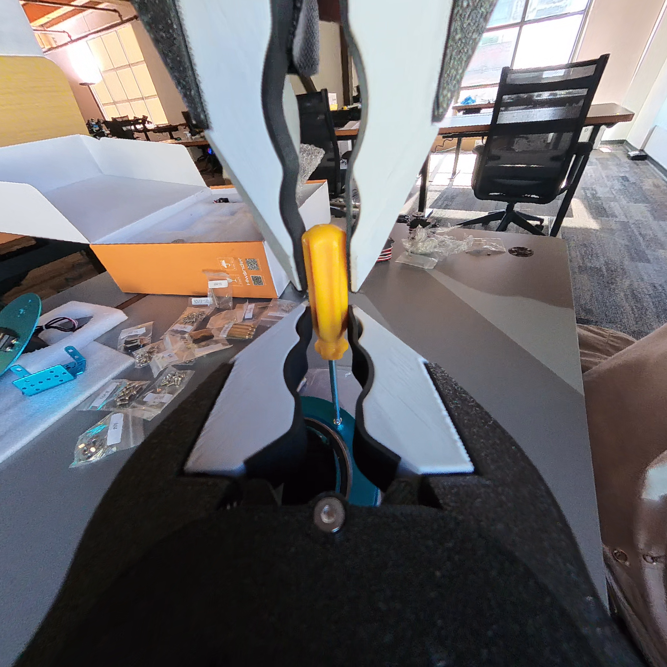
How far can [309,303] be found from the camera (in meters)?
0.14

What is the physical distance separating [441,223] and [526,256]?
231.8 cm

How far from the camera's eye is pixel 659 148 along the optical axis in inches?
127.20

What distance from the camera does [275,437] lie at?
69 millimetres

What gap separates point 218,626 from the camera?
0.129 feet

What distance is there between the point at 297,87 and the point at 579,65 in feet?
11.32

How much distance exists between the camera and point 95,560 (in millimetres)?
49

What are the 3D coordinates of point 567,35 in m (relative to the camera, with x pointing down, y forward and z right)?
(-4.058, 3.807, 3.183)

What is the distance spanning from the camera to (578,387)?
253 mm

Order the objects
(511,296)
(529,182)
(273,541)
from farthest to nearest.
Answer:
(529,182) → (511,296) → (273,541)

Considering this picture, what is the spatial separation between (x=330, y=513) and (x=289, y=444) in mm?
21

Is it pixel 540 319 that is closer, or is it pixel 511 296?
pixel 540 319

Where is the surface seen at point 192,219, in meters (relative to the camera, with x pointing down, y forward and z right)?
(-0.235, 0.578, -0.290)

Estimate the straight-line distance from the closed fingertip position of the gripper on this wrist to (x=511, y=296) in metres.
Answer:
0.32

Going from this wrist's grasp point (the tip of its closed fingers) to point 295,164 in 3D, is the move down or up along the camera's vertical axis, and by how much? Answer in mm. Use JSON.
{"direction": "up", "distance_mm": 44}

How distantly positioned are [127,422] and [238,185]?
268 millimetres

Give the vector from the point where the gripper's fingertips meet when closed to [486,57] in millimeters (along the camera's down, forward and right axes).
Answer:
(-4294, 4210, 2380)

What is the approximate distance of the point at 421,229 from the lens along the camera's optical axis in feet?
1.48

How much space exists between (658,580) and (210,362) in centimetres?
41.9

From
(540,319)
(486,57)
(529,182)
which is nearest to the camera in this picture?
(540,319)

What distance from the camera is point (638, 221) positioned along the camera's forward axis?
2212mm

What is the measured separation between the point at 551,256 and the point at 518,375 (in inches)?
10.96

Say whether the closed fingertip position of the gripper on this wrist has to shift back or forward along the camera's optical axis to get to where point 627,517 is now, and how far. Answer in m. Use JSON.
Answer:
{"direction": "forward", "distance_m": 0.080}

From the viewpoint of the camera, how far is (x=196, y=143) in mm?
2959

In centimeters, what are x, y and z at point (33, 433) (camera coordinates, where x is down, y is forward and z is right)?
(9.5, 26.6, -28.5)

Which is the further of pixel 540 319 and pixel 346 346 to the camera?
pixel 540 319

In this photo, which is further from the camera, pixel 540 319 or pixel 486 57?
pixel 486 57
